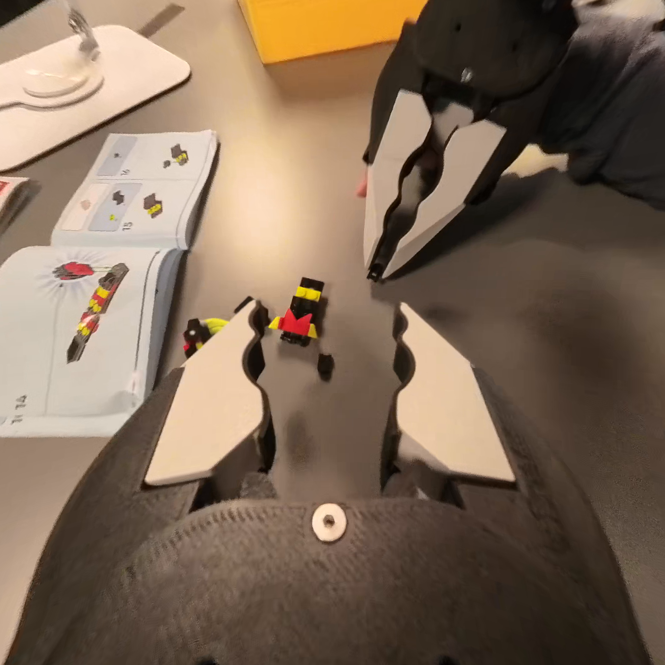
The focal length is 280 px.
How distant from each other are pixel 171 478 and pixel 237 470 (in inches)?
0.53

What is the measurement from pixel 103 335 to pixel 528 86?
27.3cm

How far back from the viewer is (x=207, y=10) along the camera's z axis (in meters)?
0.36

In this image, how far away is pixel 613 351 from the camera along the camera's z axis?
18.5 centimetres

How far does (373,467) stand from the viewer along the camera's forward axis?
157mm

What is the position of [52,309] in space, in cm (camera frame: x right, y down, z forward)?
(-17.2, -1.4, 17.1)

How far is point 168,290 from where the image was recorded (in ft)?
0.62

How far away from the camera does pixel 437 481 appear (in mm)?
65

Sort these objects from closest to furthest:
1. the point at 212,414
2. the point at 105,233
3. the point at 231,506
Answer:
the point at 231,506 < the point at 212,414 < the point at 105,233

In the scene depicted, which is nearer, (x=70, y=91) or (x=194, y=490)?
(x=194, y=490)

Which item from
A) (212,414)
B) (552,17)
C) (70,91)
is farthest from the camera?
(70,91)

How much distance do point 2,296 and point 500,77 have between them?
31.2 cm

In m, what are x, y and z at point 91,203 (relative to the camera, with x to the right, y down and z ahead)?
(-0.194, -0.104, 0.224)

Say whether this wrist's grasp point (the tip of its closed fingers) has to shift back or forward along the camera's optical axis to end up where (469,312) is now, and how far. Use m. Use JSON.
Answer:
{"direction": "forward", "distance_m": 0.044}

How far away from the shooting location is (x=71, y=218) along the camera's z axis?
21.8cm

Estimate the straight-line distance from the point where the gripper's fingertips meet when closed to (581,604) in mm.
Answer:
129

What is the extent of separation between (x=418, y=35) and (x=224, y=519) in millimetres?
226

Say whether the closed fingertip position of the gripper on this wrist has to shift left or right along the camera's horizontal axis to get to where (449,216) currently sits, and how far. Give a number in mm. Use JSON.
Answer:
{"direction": "right", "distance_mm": 71}

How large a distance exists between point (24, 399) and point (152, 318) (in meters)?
0.09

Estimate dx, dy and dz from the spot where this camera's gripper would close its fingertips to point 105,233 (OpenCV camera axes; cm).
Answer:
(-17.2, -6.0, 5.9)

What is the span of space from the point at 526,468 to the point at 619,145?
0.932ft

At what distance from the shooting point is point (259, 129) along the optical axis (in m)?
0.27

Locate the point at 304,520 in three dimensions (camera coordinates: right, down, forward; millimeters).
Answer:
(-5, 34, 50)

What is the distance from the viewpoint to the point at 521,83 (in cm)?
14.4

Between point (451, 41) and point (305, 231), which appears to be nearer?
point (451, 41)

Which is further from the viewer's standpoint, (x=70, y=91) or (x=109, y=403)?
(x=70, y=91)

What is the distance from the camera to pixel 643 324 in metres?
0.19
